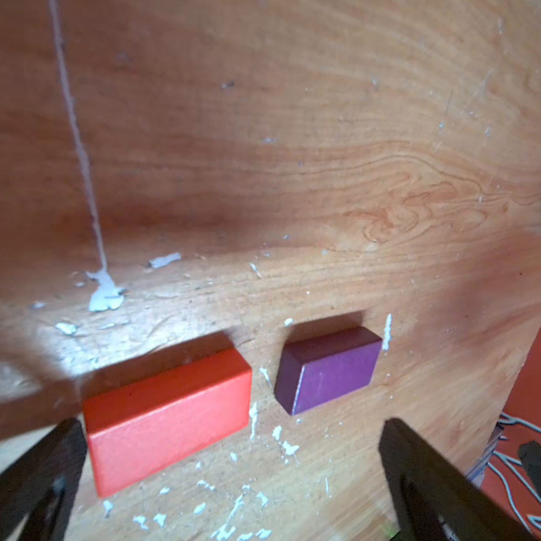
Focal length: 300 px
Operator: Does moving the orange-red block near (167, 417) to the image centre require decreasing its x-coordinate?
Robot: no
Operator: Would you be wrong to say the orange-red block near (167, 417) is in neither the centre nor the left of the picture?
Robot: yes
